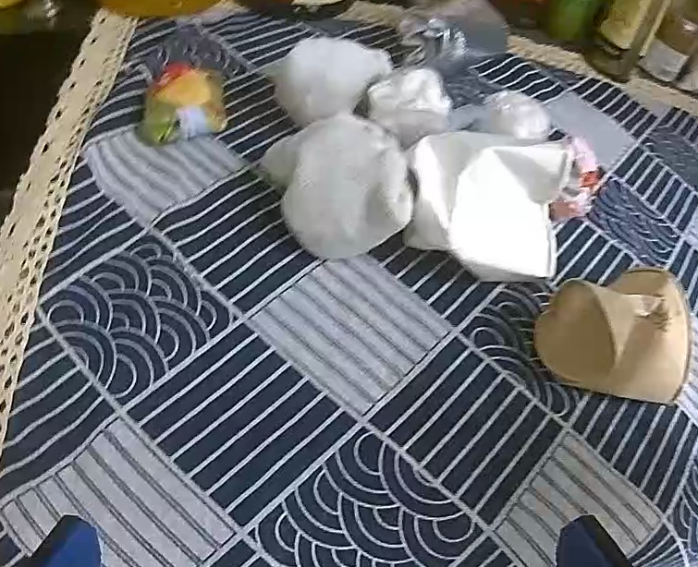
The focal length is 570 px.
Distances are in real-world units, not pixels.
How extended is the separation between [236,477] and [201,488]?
15mm

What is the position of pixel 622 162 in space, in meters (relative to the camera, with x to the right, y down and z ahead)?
(0.219, -0.103, 0.417)

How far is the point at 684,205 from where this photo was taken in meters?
0.408

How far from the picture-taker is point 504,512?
0.765ft

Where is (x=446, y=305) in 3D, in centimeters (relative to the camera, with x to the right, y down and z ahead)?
(5.1, 1.1, 29.7)

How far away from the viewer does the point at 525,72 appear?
1.499ft

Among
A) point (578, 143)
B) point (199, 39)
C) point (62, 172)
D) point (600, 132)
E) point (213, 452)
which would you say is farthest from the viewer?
point (600, 132)

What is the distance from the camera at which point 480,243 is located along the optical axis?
28.0 centimetres

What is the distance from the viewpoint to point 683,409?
293 millimetres

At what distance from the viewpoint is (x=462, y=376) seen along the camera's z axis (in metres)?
0.273

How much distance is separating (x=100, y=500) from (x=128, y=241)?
134 mm

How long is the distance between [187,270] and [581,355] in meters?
0.198

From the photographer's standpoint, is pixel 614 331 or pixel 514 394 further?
pixel 514 394

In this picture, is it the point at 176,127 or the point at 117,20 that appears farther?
the point at 117,20

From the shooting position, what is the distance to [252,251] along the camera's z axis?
291 mm

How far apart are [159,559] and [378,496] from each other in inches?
3.74

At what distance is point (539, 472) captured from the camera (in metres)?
0.250

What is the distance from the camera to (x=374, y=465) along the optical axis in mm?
236

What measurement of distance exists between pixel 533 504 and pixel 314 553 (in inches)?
4.09

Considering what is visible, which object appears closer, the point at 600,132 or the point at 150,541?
the point at 150,541

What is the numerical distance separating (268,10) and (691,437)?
431mm

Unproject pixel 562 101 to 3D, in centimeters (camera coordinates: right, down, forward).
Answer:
(18.0, -15.9, 44.7)

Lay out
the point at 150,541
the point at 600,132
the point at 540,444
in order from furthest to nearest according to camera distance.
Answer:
the point at 600,132
the point at 540,444
the point at 150,541
